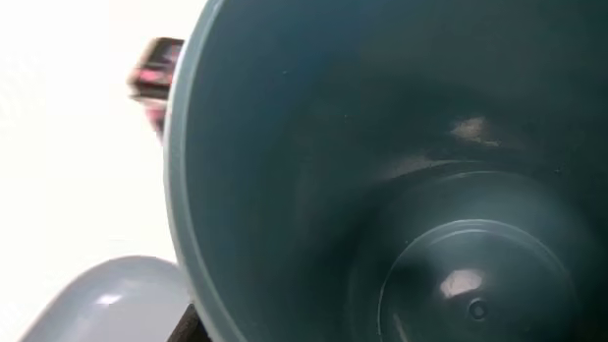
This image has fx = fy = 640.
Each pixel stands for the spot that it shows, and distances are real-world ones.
Distance of point (112,227) relative to point (139,76)? Tell me briefly.

From point (139,76) to point (112,227) it is 0.102 m.

Distance of point (503,325) relative to point (57,145)? Tell me briefly.

From point (57,145) to point (503,325) it is 0.397 m.

Distance of point (24,238) relative to point (7,150)? Tell me briefly.

From point (7,150) to point (24,238) it is 0.079 m.

What's the camera's distance to point (24,238)? Tell me briefly.

The camera sees point (24,238) at a depth of 0.436 m.

How far does the camera sit from point (57,145)? Tell me briefly.

Point (57,145) lies at roughly 0.480 m from the camera.

which one closer to camera, point (503,325) or point (7,150)? Use a full sentence.

Looking at point (503,325) and point (7,150), what sits nearer the lens is point (503,325).

